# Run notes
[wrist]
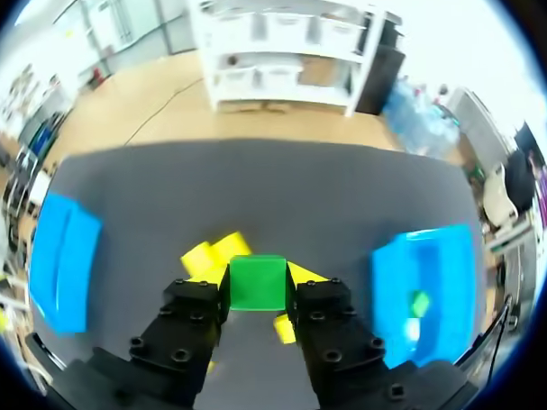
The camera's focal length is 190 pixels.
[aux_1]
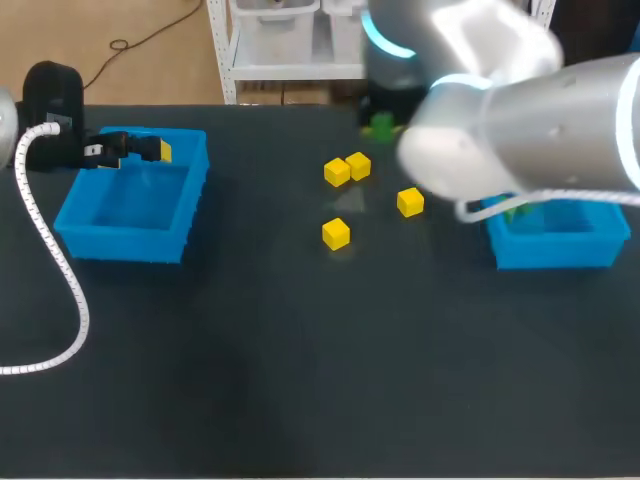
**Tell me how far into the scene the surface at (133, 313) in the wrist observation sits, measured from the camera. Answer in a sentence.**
From the lens, the surface at (133, 313) in the wrist observation is about 0.185 m away.

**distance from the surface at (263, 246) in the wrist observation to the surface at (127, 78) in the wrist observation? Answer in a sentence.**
A string stretched from the surface at (263, 246) in the wrist observation to the surface at (127, 78) in the wrist observation would measure 3.549 m.

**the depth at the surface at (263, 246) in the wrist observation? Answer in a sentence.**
The distance from the camera to the surface at (263, 246) in the wrist observation comes out to 0.236 m.

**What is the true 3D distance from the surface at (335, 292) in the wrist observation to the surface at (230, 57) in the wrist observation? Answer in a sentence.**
From the surface at (335, 292) in the wrist observation to the surface at (230, 57) in the wrist observation it is 1.369 m.

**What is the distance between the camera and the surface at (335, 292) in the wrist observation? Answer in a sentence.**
The depth of the surface at (335, 292) in the wrist observation is 0.081 m.

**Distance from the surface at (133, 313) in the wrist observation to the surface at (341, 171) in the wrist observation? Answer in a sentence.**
The distance separating the surface at (341, 171) in the wrist observation and the surface at (133, 313) in the wrist observation is roughly 0.384 m.

